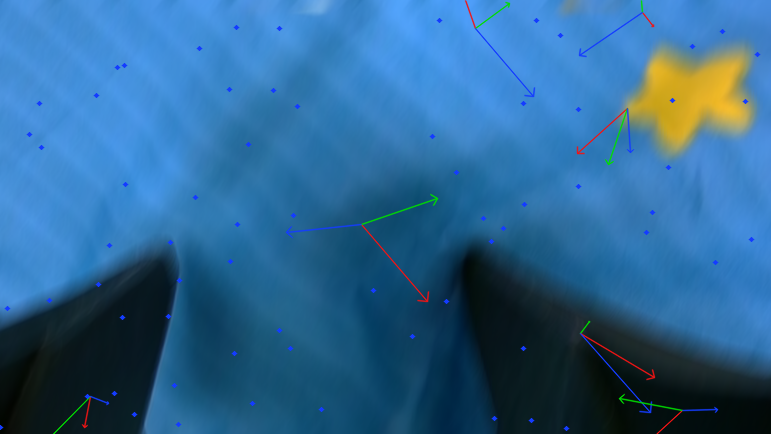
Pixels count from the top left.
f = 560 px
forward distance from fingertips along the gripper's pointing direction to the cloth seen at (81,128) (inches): 1.1
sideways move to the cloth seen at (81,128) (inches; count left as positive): 2.5
